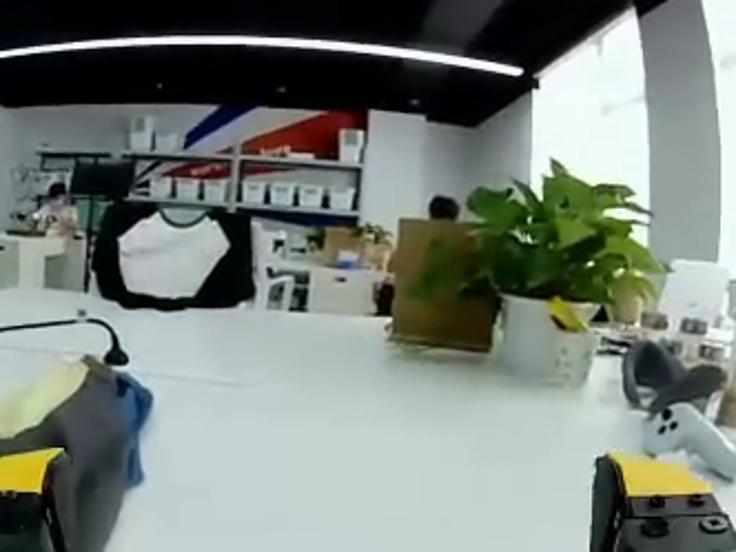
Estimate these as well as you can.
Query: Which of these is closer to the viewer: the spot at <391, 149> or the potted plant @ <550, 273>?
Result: the potted plant @ <550, 273>
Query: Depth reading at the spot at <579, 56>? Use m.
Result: 3.29 metres
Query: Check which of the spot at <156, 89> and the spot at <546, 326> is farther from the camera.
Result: the spot at <156, 89>
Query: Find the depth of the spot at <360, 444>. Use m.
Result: 0.45 metres
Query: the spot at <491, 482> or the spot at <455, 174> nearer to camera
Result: the spot at <491, 482>
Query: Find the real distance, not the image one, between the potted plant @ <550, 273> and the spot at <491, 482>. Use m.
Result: 0.40 metres
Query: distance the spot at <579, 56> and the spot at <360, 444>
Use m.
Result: 3.89 metres
